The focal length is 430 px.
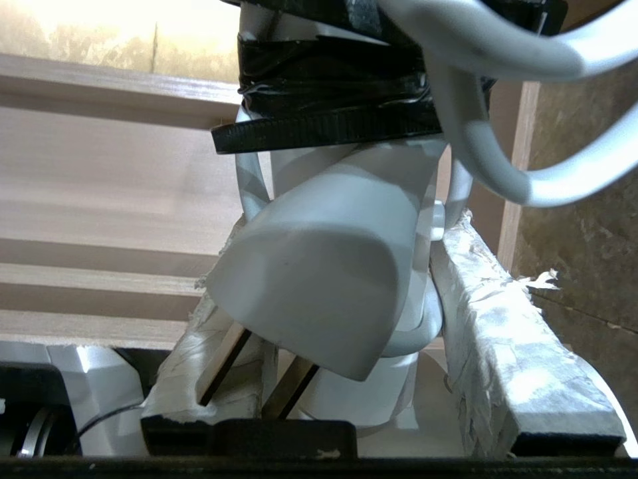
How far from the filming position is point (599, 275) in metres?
0.458

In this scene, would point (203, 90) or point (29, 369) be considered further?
point (29, 369)

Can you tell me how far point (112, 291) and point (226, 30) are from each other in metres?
0.529

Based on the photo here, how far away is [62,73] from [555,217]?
55.2 centimetres

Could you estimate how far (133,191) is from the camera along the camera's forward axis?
490 millimetres

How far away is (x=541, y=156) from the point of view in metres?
0.563

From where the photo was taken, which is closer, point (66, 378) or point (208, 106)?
point (208, 106)

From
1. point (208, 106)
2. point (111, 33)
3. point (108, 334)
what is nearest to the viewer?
point (108, 334)

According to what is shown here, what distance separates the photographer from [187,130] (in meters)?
0.490

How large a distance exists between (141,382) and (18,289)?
250 millimetres

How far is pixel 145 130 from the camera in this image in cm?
48.5

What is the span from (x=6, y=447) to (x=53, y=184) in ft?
1.222

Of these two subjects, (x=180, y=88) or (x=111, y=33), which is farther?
(x=111, y=33)

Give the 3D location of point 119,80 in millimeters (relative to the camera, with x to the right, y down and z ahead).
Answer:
(-173, -137, 369)

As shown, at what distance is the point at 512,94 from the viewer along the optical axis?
1.425 feet

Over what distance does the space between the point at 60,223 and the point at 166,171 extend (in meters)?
0.133

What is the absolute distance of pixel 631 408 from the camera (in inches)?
15.85

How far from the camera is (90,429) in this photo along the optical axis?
1.755 feet

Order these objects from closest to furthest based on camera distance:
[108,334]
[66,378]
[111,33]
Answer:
[108,334]
[66,378]
[111,33]

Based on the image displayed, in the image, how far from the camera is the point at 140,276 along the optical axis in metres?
0.421

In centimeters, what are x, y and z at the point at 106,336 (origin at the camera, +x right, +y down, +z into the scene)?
(-15.5, 7.1, 31.1)

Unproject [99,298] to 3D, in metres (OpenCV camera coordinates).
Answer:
(-0.190, 0.051, 0.368)

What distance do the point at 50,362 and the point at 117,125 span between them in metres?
0.299
